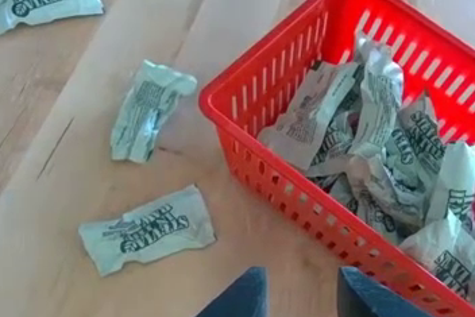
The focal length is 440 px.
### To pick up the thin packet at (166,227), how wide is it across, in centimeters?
About 2.4 centimeters.

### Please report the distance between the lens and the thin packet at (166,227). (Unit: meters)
About 0.194 meters.

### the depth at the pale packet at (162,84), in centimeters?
About 21.7 centimeters.

